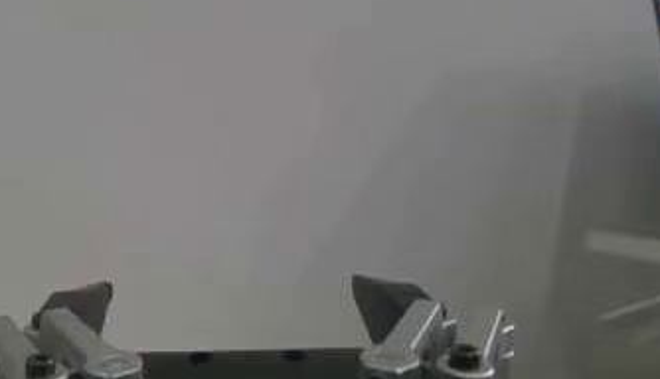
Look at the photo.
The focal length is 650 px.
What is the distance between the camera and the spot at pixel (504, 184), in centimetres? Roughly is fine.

70 cm

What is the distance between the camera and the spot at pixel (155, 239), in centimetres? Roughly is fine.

58 cm

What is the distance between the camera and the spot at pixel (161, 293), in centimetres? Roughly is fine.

59 cm

